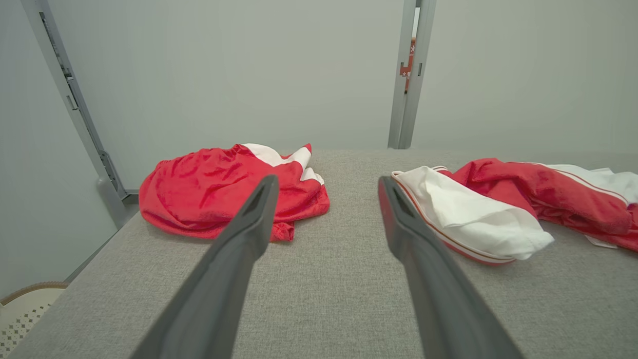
1. What's the depth of the bunched garment seen at <218, 189> in this frame? Reply in plain English.
The depth of the bunched garment seen at <218, 189> is 0.337 meters.
2. What's the depth of the point at <211, 220> in this frame? Reply in plain English.
The depth of the point at <211, 220> is 0.278 meters.
3. What's the depth of the point at <74, 267> in this frame? Reply in plain English.
The depth of the point at <74, 267> is 0.589 meters.
